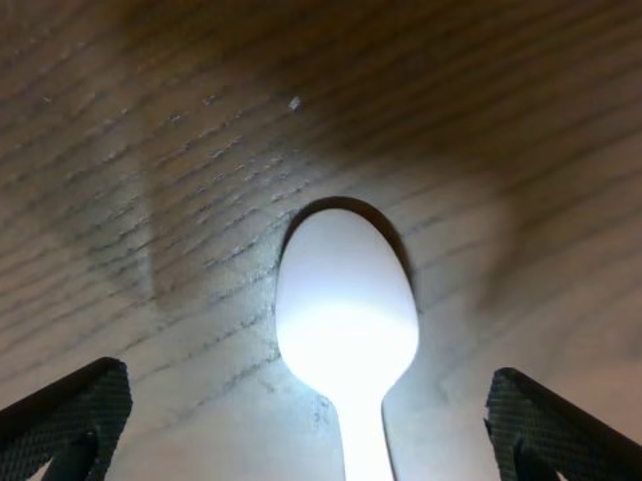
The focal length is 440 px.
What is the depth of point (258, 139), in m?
0.088
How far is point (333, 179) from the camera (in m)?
0.091
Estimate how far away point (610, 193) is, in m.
0.091
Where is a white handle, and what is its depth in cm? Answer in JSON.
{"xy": [360, 416], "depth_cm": 12.0}
